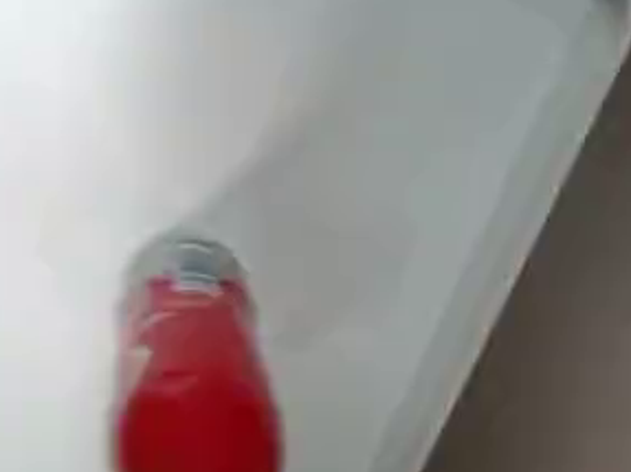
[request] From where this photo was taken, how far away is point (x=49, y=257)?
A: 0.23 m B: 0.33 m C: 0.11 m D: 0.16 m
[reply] B
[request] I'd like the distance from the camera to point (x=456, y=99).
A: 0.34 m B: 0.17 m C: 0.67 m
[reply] A
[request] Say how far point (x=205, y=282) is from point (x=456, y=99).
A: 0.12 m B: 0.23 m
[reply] A
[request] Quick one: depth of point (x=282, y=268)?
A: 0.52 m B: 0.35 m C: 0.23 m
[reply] B
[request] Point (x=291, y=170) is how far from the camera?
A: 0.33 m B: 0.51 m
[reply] A
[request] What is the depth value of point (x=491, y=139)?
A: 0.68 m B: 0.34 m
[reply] B
